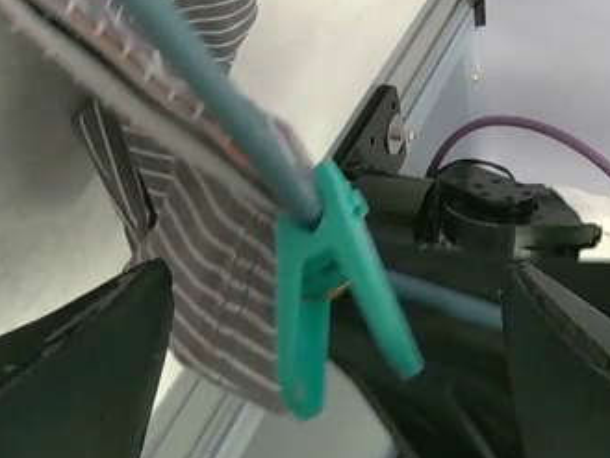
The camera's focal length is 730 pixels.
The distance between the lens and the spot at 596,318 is 11cm.
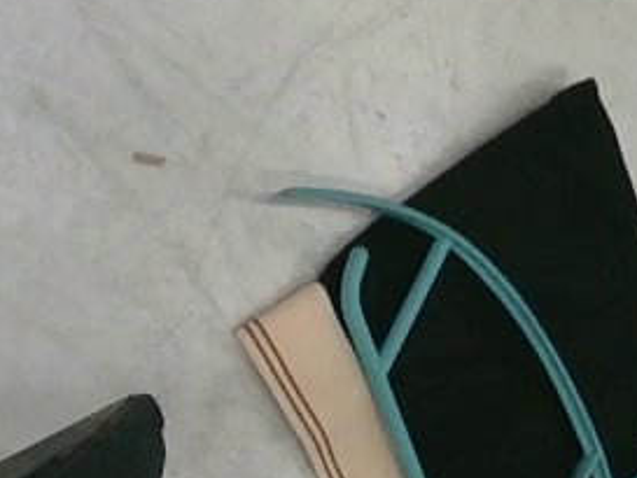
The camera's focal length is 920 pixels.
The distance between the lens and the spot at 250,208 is 32cm.
